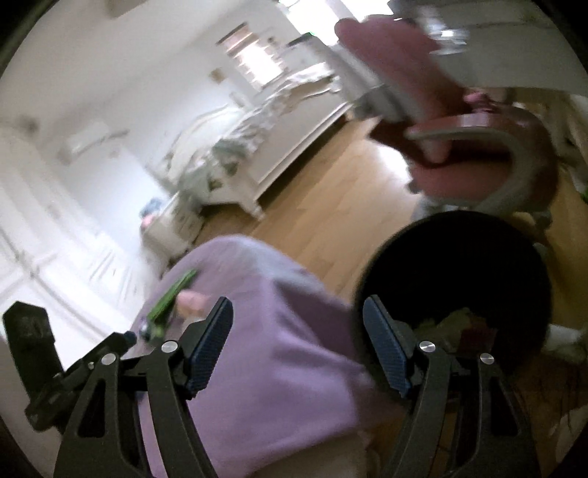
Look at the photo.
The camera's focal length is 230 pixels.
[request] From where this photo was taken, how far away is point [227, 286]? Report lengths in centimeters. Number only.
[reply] 30.3
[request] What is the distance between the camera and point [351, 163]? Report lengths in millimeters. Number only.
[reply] 1621
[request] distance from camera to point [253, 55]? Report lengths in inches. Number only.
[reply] 118.5
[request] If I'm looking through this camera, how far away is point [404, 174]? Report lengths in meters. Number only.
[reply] 1.165
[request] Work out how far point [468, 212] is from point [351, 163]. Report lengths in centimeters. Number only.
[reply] 148.5
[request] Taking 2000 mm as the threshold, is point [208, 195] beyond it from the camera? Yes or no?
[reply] yes
